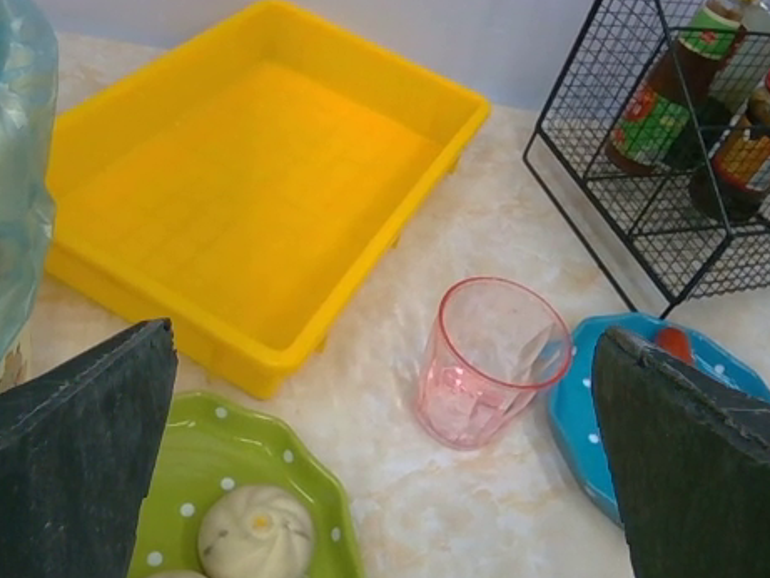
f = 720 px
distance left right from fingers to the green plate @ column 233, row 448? About 8.3 centimeters to the left.
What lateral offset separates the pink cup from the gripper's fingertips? Should be 8.1 centimeters to the right.
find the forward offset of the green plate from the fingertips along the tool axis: 10.1 centimeters.
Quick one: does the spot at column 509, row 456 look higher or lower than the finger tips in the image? In the image, the spot at column 509, row 456 appears lower than the finger tips.
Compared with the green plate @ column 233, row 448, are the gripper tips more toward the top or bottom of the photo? The gripper tips are closer to the top edge than the green plate @ column 233, row 448.
